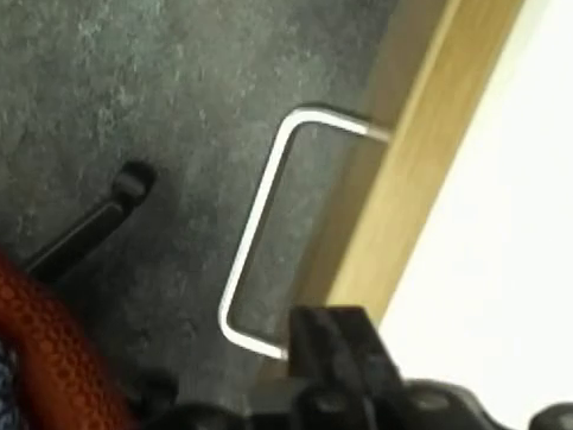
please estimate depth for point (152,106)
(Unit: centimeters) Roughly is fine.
117 centimetres
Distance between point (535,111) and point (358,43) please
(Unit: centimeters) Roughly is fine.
77 centimetres
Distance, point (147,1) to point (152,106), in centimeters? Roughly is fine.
14 centimetres
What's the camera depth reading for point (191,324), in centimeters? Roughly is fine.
127 centimetres
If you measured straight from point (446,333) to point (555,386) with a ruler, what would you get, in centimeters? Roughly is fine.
6 centimetres
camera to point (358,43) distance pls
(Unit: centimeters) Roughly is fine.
111 centimetres
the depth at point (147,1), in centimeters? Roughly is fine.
112 centimetres
